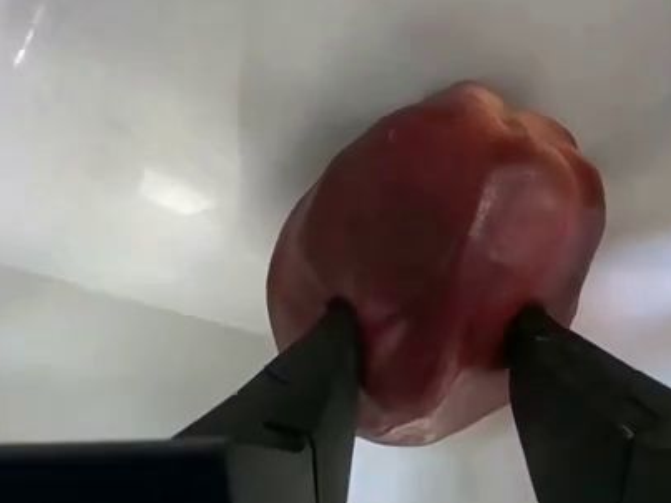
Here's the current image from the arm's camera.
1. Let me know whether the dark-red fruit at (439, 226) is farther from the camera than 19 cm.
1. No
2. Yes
1
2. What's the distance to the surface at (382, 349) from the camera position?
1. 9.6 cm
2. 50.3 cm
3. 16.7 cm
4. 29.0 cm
1
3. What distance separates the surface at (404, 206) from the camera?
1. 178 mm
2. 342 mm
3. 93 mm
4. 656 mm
3
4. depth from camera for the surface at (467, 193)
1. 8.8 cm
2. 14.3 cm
1
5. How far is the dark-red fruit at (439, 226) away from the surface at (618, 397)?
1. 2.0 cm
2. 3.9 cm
2
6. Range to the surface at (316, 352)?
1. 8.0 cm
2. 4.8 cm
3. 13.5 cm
1
